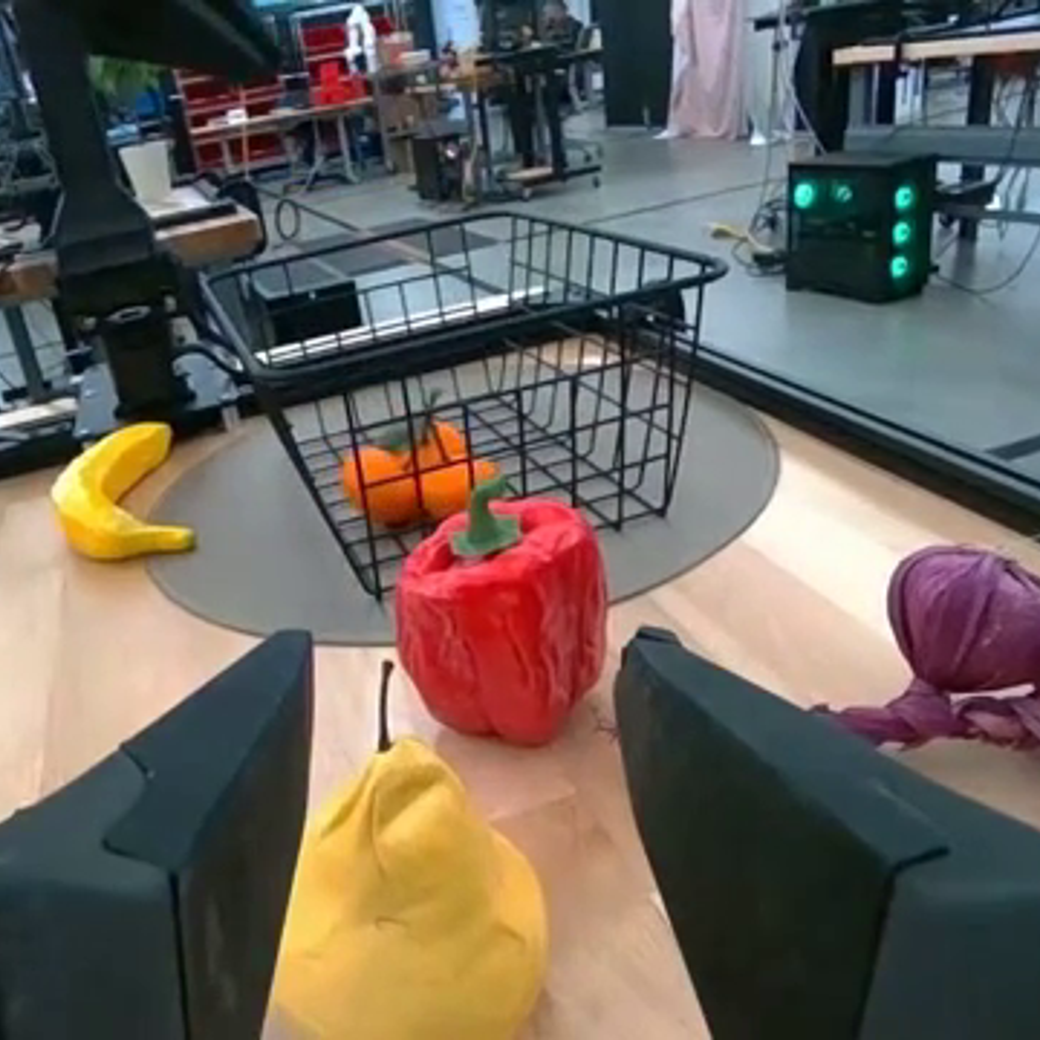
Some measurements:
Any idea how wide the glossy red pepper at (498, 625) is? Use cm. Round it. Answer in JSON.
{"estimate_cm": 8}
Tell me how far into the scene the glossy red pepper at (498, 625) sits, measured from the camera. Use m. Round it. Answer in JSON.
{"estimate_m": 0.31}
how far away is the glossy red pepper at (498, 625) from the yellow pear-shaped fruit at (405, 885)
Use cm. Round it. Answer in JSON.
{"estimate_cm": 12}
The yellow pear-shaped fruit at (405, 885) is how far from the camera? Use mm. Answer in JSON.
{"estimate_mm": 212}
